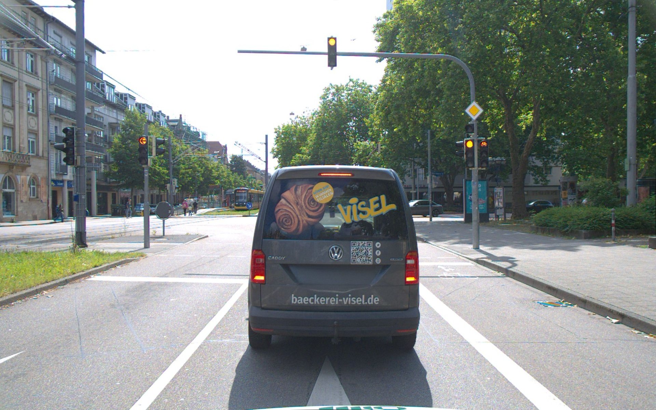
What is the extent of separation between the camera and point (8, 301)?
7590mm

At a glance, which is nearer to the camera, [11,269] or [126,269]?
[11,269]

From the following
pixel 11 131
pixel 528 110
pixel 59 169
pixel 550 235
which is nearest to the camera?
pixel 550 235

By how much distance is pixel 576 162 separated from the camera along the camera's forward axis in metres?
71.5

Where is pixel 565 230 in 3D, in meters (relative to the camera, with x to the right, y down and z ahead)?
(8.26, 0.97, 19.59)

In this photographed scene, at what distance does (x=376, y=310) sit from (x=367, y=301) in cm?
11

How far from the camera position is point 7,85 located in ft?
152

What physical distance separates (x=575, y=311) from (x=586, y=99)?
2326cm

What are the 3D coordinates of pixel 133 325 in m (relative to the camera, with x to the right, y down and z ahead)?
(-2.41, 1.42, 6.64)

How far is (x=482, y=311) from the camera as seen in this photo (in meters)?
7.82

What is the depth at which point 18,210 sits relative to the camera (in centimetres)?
4748

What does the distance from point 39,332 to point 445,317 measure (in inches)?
195

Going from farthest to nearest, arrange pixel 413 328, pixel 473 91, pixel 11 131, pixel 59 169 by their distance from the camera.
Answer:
pixel 59 169 > pixel 11 131 > pixel 473 91 > pixel 413 328

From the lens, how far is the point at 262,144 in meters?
57.9

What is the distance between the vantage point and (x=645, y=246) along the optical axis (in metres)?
14.5

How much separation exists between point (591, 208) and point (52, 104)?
5168 cm

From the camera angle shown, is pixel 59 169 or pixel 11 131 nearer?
pixel 11 131

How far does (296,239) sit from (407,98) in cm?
3261

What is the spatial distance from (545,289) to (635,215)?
1101 cm

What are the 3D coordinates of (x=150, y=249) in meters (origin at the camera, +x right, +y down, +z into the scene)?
(-5.26, 1.32, 15.83)

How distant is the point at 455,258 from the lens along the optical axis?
1445 centimetres

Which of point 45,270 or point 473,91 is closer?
point 45,270

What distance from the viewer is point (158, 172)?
249ft
